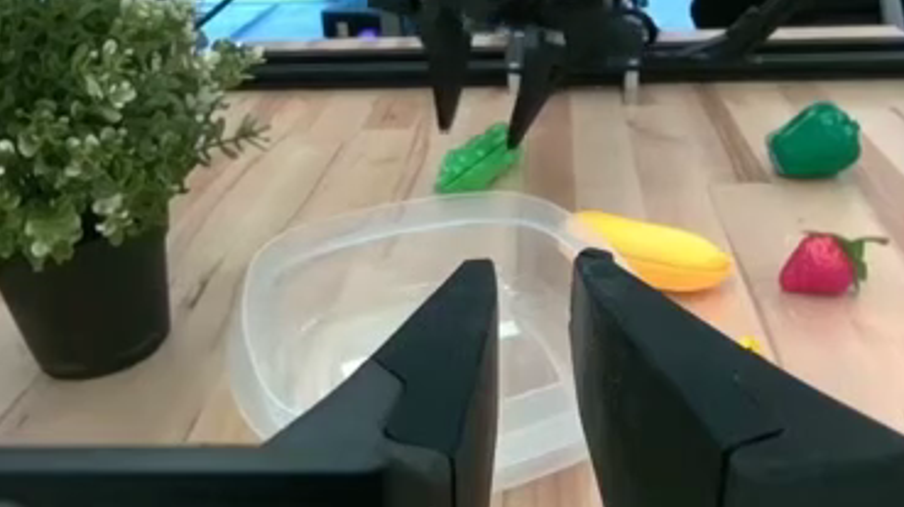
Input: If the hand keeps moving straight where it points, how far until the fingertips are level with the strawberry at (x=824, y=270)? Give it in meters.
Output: 0.270 m
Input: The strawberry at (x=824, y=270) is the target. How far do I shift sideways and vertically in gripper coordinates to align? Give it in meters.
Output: 0.182 m right, 0.142 m down
